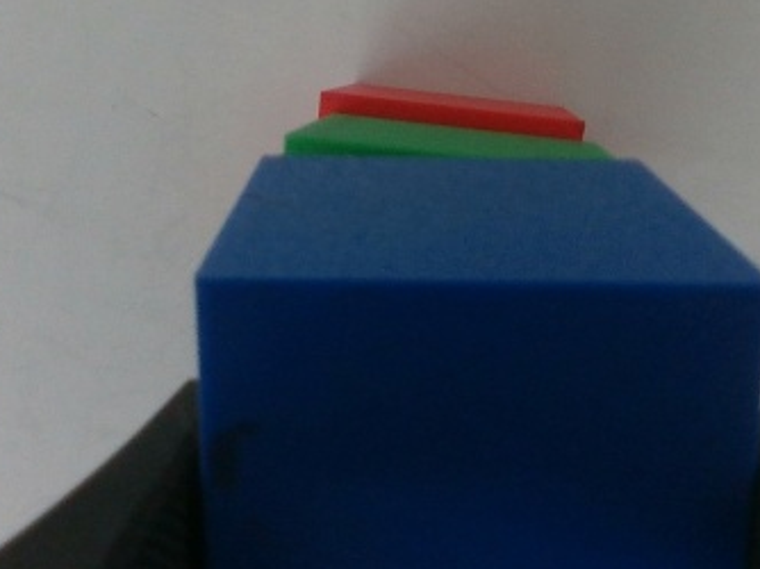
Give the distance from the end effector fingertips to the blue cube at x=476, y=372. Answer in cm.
3.8 centimeters
